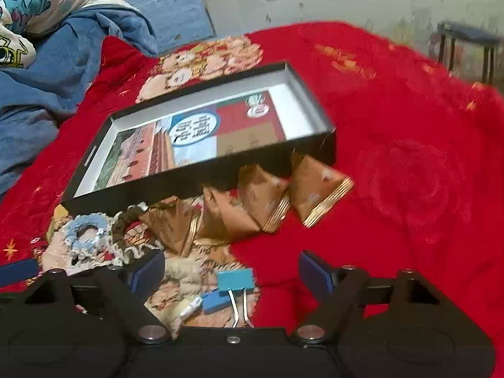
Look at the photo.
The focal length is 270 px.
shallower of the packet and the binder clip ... binder clip
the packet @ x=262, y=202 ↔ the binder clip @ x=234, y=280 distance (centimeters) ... 7
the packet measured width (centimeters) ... 5
